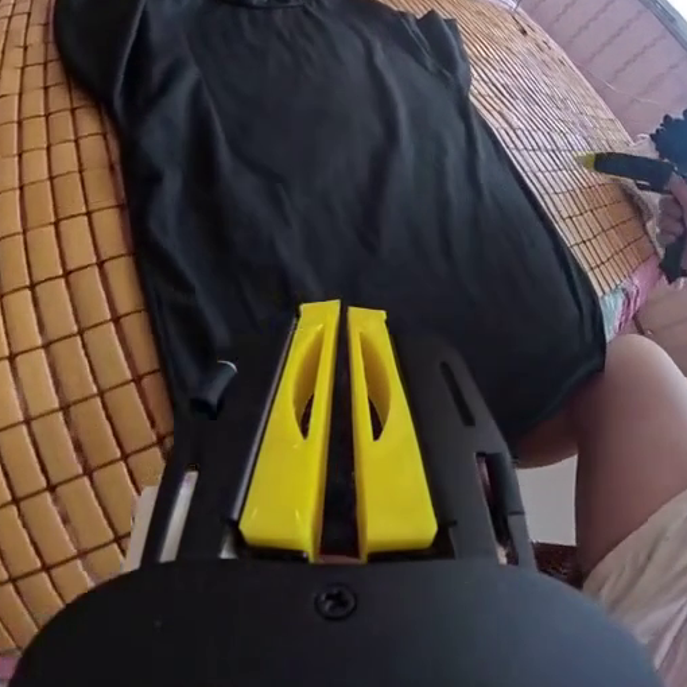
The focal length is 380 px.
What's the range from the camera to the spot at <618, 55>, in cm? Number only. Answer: 117.4
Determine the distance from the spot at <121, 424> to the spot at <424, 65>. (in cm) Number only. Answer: 62.2
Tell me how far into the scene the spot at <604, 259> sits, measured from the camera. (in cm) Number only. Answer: 55.3
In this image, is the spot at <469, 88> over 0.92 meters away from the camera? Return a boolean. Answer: false
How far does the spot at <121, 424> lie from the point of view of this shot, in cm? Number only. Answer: 23.3
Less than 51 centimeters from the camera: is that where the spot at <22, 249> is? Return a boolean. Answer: true
